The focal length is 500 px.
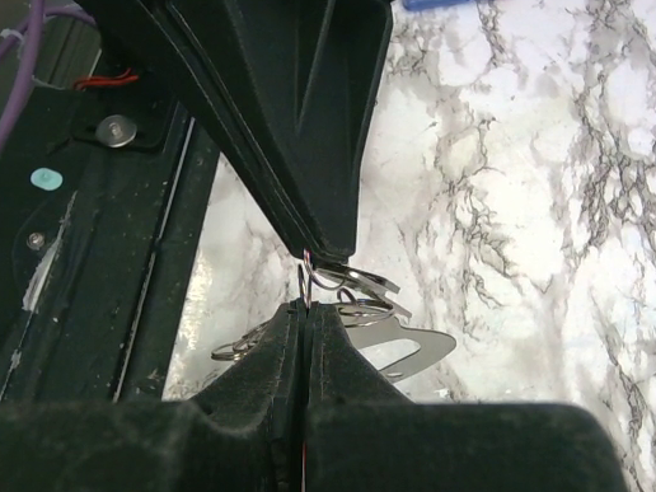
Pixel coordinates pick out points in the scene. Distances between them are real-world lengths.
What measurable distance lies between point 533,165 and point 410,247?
5.25 inches

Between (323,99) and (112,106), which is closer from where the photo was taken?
(323,99)

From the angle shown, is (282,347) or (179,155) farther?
(179,155)

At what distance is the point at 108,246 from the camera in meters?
0.35

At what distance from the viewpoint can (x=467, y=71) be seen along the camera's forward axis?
44.6 cm

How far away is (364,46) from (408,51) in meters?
0.33

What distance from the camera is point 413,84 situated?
0.43m

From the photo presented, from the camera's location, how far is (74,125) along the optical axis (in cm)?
38.2

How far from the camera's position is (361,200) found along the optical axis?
37.8cm

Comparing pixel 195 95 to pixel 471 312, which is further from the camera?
pixel 471 312

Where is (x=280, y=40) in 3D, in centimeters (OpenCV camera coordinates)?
(-1.3, -5.6, 13.6)

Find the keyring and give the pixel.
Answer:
(387, 346)

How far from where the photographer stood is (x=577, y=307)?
0.35 m

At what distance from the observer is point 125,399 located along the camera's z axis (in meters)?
0.31

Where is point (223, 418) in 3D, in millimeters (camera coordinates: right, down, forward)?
(-14, 24, 69)

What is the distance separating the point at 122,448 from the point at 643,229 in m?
0.44

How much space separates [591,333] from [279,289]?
22.0 cm

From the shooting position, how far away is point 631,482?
302 mm
